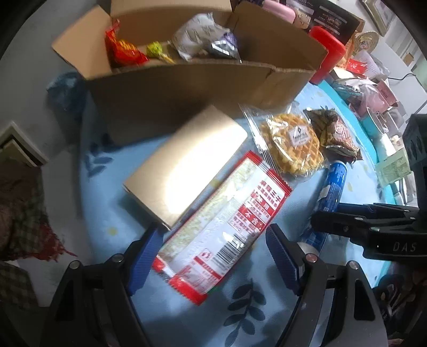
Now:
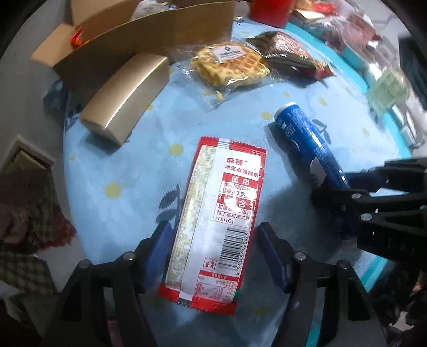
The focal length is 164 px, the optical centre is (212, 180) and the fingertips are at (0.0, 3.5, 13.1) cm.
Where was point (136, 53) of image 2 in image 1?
[208, 101]
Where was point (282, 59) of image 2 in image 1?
[335, 149]
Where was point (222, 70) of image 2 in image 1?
[295, 160]
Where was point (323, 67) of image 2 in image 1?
[357, 152]
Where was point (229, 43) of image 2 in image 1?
[297, 119]
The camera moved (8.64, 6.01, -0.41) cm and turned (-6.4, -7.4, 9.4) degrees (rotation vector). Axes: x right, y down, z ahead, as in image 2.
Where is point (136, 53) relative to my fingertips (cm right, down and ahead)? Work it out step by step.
In image 1: (208, 101)
Lens distortion: too large to triangulate
Depth by eye ≈ 12.7 cm
Right of the camera ≈ -8.6 cm
Down from the camera ≈ -14.2 cm
From the fingertips = (right, down, depth) - fingertips = (-8.6, -14.2, 12.7) - (0.0, 3.5, 13.1) = (-8.6, -17.7, -0.4) cm
Would closing now pinch that exact spot? no
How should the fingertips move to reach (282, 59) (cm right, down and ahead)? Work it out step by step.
In image 1: (335, 149)
Lens distortion: too large to triangulate
Depth by eye ≈ 14.4 cm
Right of the camera ≈ 8.3 cm
Down from the camera ≈ -14.5 cm
From the fingertips = (right, down, depth) - fingertips = (8.3, -14.5, 14.4) - (0.0, 3.5, 13.1) = (8.3, -18.0, 1.3) cm
Would closing now pinch that exact spot? no
